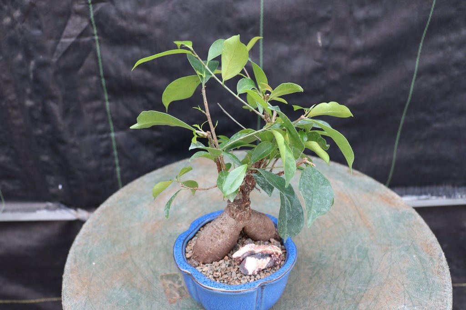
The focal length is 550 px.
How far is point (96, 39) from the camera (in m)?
1.06
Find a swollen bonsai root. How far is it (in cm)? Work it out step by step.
Location: (232, 227)
Edges: (195, 260), (255, 187)
Size in the image = √((255 - 195)² + (260 - 187)²) = 94 px
Real size ≈ 12.3 cm
Depth = focal length × real size / size in the image = 550 × 12.3 / 94 = 72.0 cm
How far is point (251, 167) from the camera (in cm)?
67.2
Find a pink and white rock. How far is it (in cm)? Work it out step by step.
Location: (256, 257)
Edges: (235, 261), (281, 253)
Size in the image = √((281 - 235)² + (261 - 253)²) = 47 px
Real size ≈ 5.8 cm
Depth = focal length × real size / size in the image = 550 × 5.8 / 47 = 67.9 cm
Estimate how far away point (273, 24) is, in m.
1.06
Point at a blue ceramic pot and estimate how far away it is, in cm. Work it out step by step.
Location: (226, 292)
Edges: (175, 262), (282, 292)
Size in the image = √((282 - 175)² + (292 - 262)²) = 111 px
Real size ≈ 13.8 cm
Depth = focal length × real size / size in the image = 550 × 13.8 / 111 = 68.4 cm
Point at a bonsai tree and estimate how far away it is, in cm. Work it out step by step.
Location: (255, 147)
Edges: (189, 41), (287, 236)
Size in the image = √((287 - 189)² + (236 - 41)²) = 218 px
Real size ≈ 26.2 cm
Depth = focal length × real size / size in the image = 550 × 26.2 / 218 = 66.1 cm
